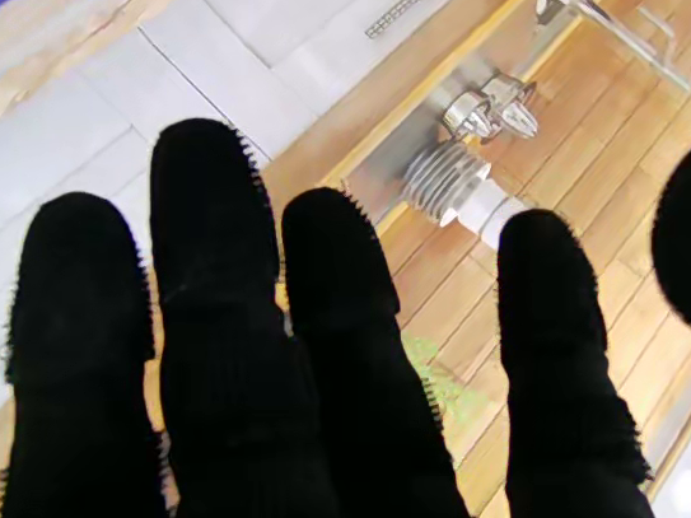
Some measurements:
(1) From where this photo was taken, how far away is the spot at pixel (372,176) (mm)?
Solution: 490
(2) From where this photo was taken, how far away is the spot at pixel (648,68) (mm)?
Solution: 557
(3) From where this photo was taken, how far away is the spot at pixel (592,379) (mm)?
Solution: 115
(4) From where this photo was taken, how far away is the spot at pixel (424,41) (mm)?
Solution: 535
